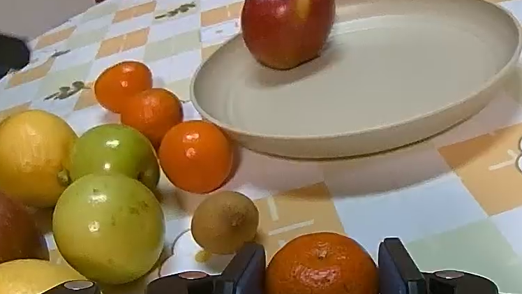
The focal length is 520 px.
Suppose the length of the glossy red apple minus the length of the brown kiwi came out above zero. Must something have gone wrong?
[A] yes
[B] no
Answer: B
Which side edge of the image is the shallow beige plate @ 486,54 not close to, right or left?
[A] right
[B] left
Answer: B
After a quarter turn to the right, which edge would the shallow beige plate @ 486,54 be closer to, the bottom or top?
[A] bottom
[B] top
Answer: A
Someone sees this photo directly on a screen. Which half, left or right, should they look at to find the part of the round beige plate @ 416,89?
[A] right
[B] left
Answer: A
